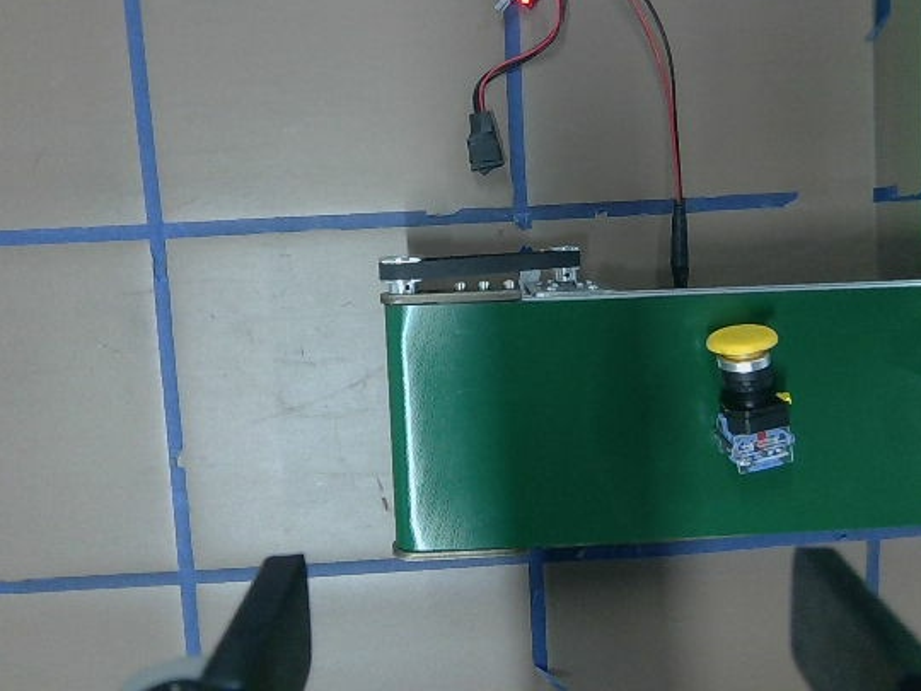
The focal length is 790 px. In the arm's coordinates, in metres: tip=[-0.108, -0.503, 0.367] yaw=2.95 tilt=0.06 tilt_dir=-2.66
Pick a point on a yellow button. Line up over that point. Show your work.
Yellow button: pixel (741, 342)
Where the gripper would land: (483, 345)
Offset right in the picture ≈ 0.147 m
Offset up in the picture ≈ 0.000 m
Picture right, in the arm's axes = (cos(yaw), sin(yaw)) = (cos(2.95), sin(2.95)) = (-0.982, 0.190)
Picture up, in the arm's axes = (-sin(yaw), cos(yaw)) = (-0.190, -0.982)
Move = offset right × picture right + offset up × picture up = 0.147 × (-0.982, 0.190) + 0.000 × (-0.190, -0.982) = (-0.144, 0.028) m
New position = tip + move = (-0.108, -0.503) + (-0.144, 0.028) = (-0.252, -0.475) m
Length of the move = √((-0.144)² + 0.028²) = 0.147 m
Lined up before the move (within 0.02 m)? 0.147 ≥ 0.02, so no
